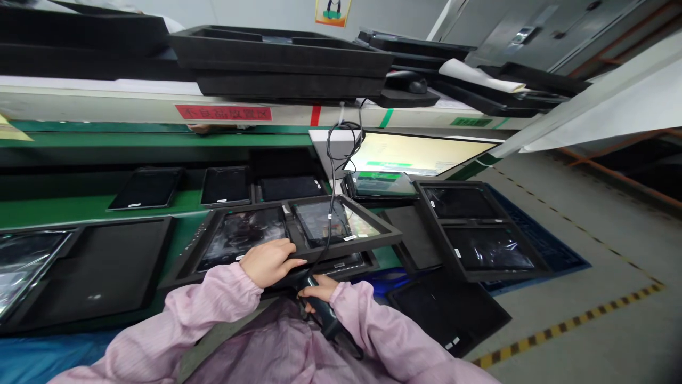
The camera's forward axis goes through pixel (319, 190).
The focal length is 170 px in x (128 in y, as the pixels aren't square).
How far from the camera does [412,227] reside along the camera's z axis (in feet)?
2.02

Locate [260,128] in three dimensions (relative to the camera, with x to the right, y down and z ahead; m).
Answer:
(-0.363, -0.507, 1.038)

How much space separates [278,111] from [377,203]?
0.55 m

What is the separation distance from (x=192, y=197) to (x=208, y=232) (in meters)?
0.33

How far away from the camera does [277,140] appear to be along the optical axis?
991mm

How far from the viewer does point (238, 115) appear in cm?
29.8

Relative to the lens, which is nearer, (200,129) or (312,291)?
(312,291)

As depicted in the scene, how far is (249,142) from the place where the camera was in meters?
0.95

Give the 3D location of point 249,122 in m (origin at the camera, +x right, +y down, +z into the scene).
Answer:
(-0.131, -0.169, 0.316)

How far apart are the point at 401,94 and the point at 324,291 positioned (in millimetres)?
554

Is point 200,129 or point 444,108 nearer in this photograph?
point 444,108

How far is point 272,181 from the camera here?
72.5 cm

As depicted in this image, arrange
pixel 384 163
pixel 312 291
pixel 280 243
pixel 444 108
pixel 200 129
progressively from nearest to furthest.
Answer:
pixel 280 243, pixel 312 291, pixel 444 108, pixel 384 163, pixel 200 129

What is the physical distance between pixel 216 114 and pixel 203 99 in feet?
0.10

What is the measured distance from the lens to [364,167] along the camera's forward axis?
27.30 inches

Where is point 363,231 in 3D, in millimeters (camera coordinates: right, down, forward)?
(102, 127, 397)

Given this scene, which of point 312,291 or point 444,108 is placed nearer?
point 312,291

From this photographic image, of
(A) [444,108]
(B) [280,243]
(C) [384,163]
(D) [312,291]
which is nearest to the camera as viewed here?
(B) [280,243]

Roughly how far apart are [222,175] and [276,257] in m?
0.63

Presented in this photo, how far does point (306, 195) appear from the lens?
0.69 meters

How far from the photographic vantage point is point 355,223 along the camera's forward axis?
1.417 ft

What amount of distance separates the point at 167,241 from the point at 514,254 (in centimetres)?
111.7

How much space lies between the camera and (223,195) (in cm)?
65.3
